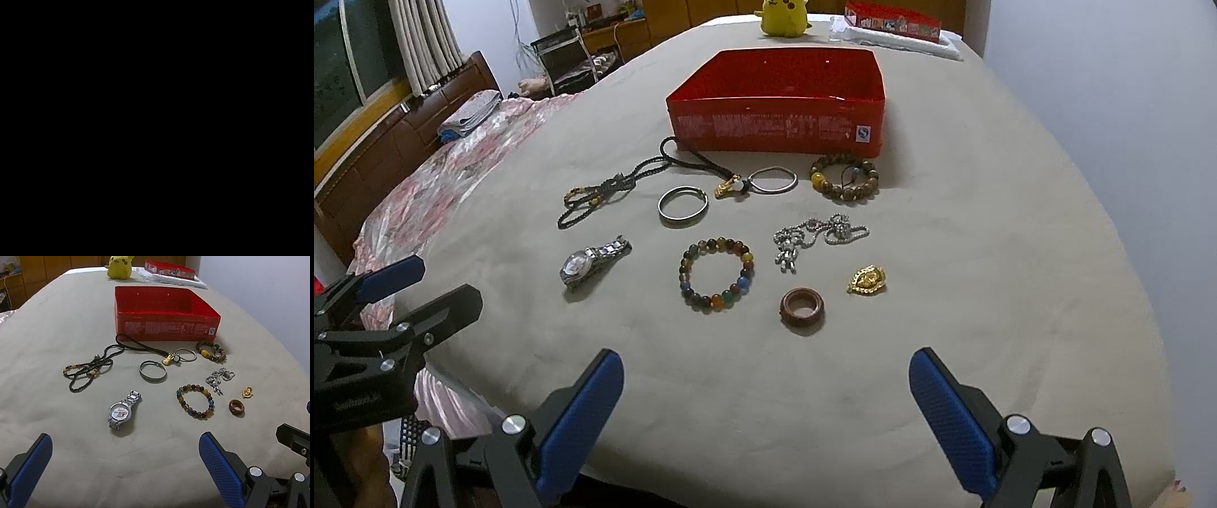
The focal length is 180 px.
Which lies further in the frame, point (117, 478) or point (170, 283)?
point (170, 283)

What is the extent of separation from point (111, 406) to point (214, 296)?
814 millimetres

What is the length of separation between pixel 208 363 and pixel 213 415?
0.431 feet

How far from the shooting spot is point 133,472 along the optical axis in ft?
0.643

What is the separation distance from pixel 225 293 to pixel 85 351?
1821mm

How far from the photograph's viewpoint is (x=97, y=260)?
182.0cm

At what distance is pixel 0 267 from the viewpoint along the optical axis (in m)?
1.743

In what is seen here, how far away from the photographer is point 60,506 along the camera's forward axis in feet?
0.501

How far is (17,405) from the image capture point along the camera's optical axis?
0.756 feet

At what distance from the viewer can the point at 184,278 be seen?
36.27 inches

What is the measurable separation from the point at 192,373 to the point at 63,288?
73.8 cm

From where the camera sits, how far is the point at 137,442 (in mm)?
225

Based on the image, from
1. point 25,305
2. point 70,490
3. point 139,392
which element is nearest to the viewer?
point 70,490

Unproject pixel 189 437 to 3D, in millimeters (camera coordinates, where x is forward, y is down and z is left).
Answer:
(239, 75, -48)

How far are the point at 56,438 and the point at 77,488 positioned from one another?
2.96 inches

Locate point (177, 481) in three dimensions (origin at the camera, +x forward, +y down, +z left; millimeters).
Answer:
(194, 118, -31)

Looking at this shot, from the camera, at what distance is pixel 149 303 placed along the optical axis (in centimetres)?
55.4

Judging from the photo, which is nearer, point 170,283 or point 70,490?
point 70,490

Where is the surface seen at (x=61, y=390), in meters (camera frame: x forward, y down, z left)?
(0.266, 0.015, 0.151)

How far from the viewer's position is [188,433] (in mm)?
243

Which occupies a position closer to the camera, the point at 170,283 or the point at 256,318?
the point at 170,283

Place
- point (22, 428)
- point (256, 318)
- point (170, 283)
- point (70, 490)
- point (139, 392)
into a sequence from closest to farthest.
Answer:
point (70, 490) < point (22, 428) < point (139, 392) < point (170, 283) < point (256, 318)

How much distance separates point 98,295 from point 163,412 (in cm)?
55.4
